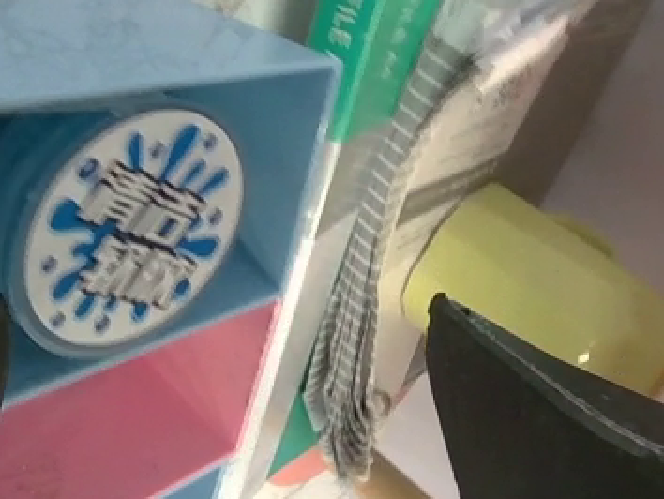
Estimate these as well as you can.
Checking: how far is point column 211, row 68 from my camera right now? No need to be exact.
=> roughly 6 inches
depth of point column 543, row 137
No need to be exact.
=> roughly 15 inches
What's the spatial distance between point column 66, row 248 and point column 445, row 246? No need to be exact.
=> roughly 9 inches
Point column 445, row 246 closer than 9 inches to the lens? Write 1 for yes and 0 for no.
=> 0
Which has the lower depth value, point column 421, row 197 or point column 66, row 248?
=> point column 66, row 248
Which of point column 458, row 113 and point column 44, row 439 is at the front, depth-wise?
=> point column 44, row 439
Find the distance between point column 211, row 68 and point column 458, row 113. No need to be exact.
=> roughly 6 inches
